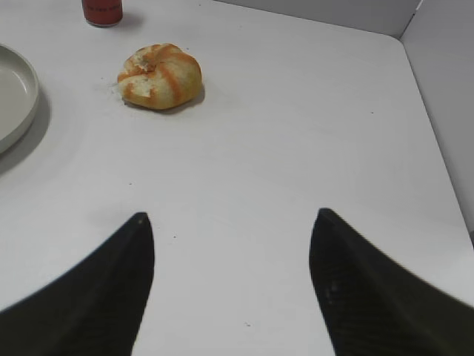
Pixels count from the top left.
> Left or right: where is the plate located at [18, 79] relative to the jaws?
left
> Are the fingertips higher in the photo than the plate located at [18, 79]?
no
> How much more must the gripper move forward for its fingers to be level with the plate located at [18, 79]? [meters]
0.350
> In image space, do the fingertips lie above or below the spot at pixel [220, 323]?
above
